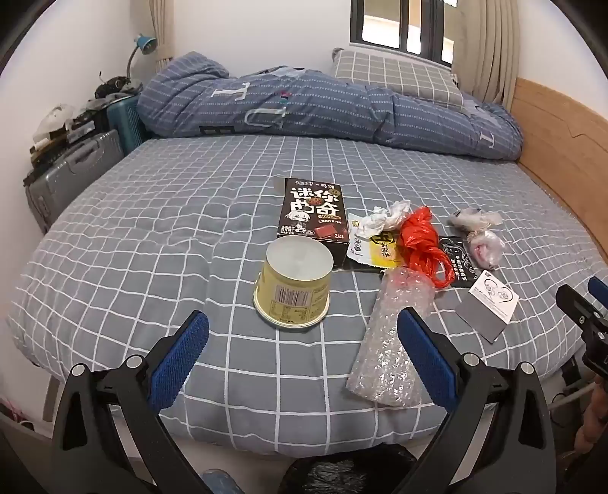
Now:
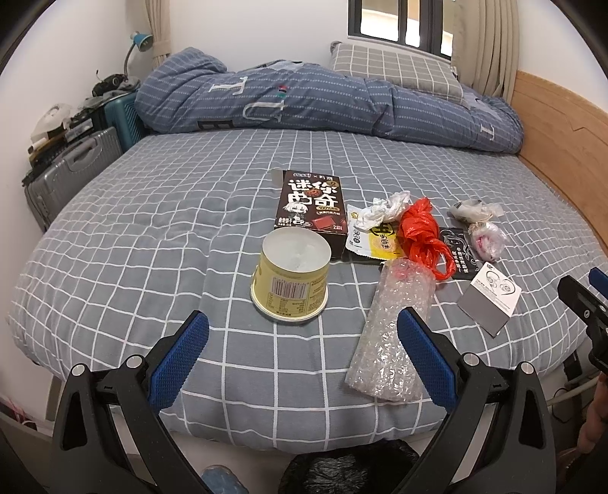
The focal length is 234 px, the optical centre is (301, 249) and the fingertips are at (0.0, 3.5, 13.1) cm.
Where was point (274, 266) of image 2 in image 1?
[277, 274]
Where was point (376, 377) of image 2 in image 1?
[377, 383]
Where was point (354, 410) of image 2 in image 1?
[355, 415]
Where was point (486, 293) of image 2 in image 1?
[485, 301]
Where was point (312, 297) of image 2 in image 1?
[315, 305]
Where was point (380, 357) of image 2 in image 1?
[381, 363]
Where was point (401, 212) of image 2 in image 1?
[401, 221]
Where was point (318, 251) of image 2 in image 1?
[320, 259]
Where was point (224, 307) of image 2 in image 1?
[227, 313]
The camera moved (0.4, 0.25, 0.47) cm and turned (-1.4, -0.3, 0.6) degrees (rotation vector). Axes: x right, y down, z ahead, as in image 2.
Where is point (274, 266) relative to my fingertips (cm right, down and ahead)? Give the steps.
Same point in image 1: (277, 274)
Lens distortion: small
With the camera's turn undone = (277, 274) rotated by (1.4, 0.3, -0.6) degrees = (279, 268)
Parallax in x = 279 - 274 = 5 px, too small to triangulate
Depth: about 20.0 cm
Right of the camera = (x - centre x) * depth / focal length = (274 - 301) * 20.0 / 234 = -2.3 cm
Down from the camera = (y - centre y) * depth / focal length = (266 - 249) * 20.0 / 234 = 1.5 cm
Offset = (right, down, depth) - fingertips = (-2.3, 1.5, 20.0) - (0.0, 3.5, 13.1) = (-2.3, -2.0, 6.9) cm
Between the fingers? no
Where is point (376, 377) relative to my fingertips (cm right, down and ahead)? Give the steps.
Same point in image 1: (377, 383)
Lens distortion: too large to triangulate
Depth: about 17.3 cm
Right of the camera: about 6.5 cm
Down from the camera: about 11.0 cm
Offset = (right, down, depth) - fingertips = (6.5, 11.0, 17.3) - (0.0, 3.5, 13.1) = (6.5, 7.5, 4.2) cm
Between the fingers? no
